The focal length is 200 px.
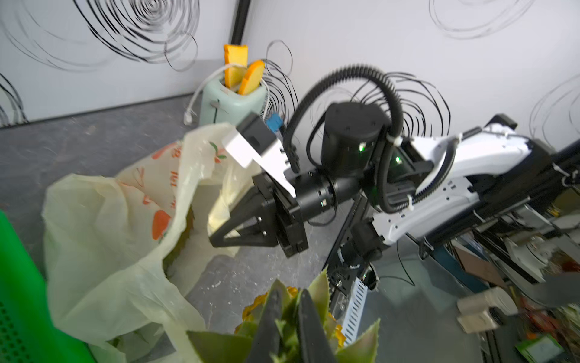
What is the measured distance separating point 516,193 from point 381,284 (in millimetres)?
368

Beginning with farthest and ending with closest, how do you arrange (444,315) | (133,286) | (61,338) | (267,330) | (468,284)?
(468,284), (444,315), (61,338), (133,286), (267,330)

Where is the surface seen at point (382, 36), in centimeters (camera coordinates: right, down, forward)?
(27.2, -39.5, 58.1)

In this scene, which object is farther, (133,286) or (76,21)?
(76,21)

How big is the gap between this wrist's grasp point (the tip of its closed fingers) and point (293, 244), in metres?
0.139

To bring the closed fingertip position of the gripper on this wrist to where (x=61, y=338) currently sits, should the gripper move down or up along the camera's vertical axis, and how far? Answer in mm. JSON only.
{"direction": "down", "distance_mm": 109}

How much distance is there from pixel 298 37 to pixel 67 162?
28.27 inches

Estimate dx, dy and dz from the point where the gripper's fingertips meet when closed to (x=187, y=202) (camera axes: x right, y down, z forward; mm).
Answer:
(-109, -32, 123)

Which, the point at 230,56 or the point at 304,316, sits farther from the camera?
the point at 230,56

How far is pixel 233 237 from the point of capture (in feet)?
0.816

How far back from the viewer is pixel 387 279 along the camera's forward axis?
0.609 metres

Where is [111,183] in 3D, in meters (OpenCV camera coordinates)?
(-0.295, -0.001, 0.338)

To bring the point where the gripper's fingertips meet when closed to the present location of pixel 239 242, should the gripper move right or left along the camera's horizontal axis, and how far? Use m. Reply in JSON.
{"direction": "left", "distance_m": 0.060}

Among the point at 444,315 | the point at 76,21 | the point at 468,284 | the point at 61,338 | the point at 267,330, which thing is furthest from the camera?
the point at 468,284

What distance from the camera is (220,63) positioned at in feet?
2.761

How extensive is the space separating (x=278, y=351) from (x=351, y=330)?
497 millimetres

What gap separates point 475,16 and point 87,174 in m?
0.942

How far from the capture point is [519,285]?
39.57 inches

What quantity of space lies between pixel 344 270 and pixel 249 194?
418 mm

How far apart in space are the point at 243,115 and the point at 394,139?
18.45 inches

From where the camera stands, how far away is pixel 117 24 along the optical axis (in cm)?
50.6

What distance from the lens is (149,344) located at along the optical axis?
0.984 feet

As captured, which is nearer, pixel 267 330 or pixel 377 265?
pixel 267 330

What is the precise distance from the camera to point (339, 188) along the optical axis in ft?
0.842

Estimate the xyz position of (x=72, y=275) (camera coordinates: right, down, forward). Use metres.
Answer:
(-0.272, 0.108, 0.254)

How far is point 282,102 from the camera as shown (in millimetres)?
837

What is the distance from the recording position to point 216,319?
376 millimetres
